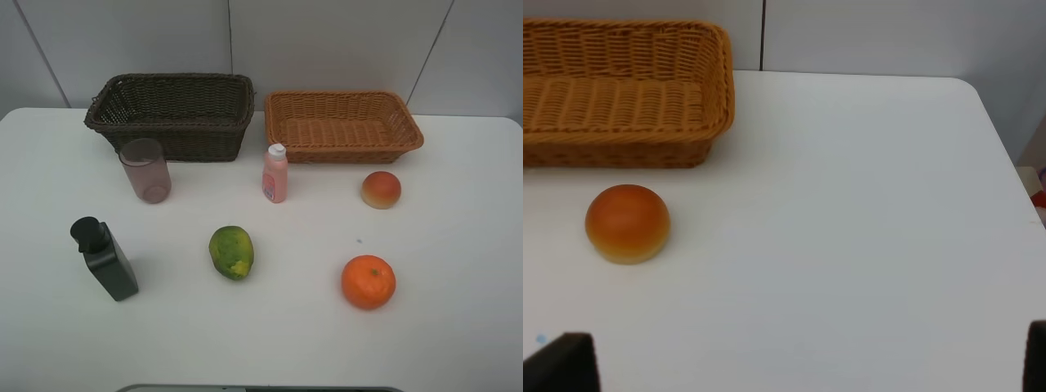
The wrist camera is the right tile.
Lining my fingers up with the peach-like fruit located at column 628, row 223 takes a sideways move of thirteen centimetres to the left.
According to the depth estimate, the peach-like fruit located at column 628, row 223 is forty-two centimetres from the camera.
